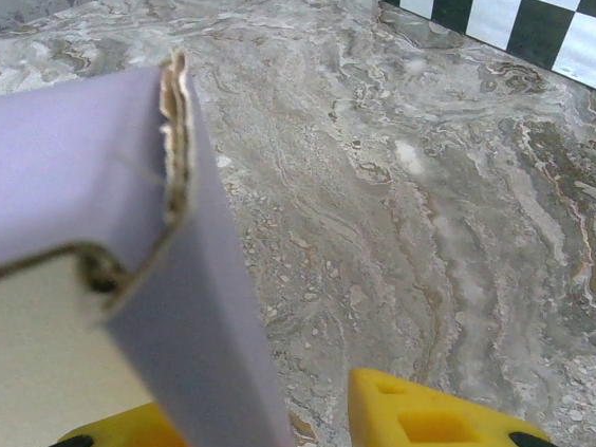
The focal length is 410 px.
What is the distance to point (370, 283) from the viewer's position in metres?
0.192

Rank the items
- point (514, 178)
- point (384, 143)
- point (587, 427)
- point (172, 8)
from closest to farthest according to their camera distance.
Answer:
point (587, 427), point (514, 178), point (384, 143), point (172, 8)

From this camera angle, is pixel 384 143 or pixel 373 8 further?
pixel 373 8

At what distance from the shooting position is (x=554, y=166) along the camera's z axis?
23.5 centimetres

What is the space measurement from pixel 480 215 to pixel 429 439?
165 mm

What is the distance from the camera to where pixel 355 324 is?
17.9 centimetres

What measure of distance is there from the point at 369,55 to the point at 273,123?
0.114m

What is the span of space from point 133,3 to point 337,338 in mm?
457

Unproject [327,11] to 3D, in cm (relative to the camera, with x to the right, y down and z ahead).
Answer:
(2.8, -20.6, 40.5)

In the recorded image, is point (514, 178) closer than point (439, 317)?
No

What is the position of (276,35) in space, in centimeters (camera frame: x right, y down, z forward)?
(-2.0, -17.0, 37.7)

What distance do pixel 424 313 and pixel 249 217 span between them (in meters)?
0.104

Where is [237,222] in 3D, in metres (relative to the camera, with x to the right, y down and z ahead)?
(-0.033, 0.000, 0.225)

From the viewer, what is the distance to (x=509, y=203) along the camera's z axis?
0.219 metres

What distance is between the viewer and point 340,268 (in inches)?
7.84

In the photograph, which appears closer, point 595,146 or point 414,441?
point 414,441

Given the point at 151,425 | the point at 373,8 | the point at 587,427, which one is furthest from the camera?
the point at 373,8

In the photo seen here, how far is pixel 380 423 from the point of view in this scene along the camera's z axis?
0.066m

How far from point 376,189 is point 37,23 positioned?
1.429ft

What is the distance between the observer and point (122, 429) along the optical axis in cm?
6.5

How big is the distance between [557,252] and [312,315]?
121 mm

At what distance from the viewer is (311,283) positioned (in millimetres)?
195

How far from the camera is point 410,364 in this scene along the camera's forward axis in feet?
0.542
